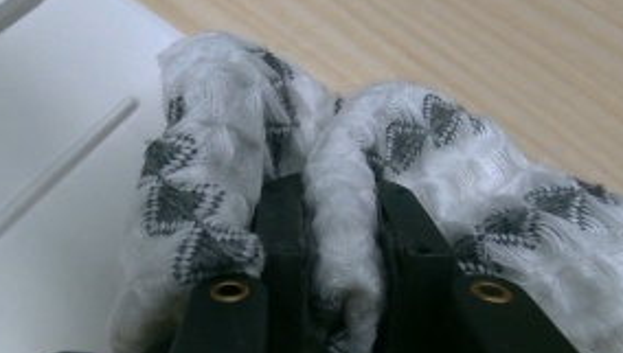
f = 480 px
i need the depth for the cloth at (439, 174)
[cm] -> 10.2 centimeters
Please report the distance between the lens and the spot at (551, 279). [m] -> 0.088 meters
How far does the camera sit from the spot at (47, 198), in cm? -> 11.4 centimeters
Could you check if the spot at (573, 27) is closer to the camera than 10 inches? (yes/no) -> yes
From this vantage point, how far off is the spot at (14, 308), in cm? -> 10.3 centimeters
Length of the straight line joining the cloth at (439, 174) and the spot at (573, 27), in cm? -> 10.6 centimeters
